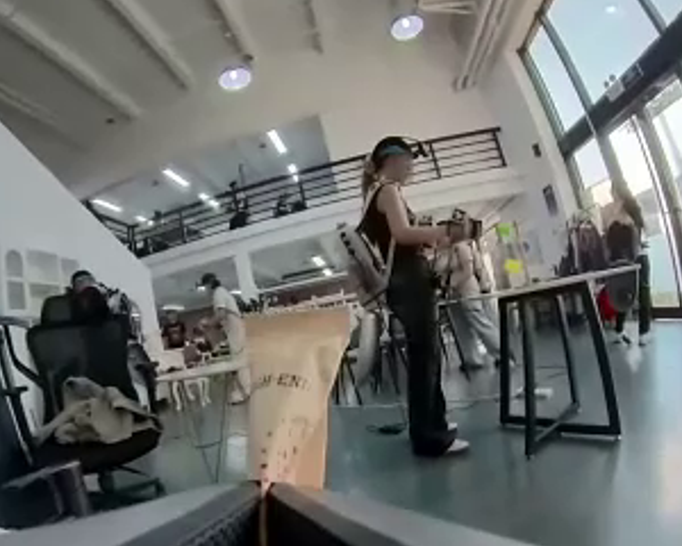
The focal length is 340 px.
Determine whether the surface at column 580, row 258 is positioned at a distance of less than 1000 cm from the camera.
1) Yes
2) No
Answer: 1
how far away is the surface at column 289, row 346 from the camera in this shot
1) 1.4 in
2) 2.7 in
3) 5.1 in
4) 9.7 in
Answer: 3
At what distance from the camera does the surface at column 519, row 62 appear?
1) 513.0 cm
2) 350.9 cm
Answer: 1
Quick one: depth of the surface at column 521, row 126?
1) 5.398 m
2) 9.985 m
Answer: 1
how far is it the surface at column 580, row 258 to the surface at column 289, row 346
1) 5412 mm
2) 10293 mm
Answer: 1
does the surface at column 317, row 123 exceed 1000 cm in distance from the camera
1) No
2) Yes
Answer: 1
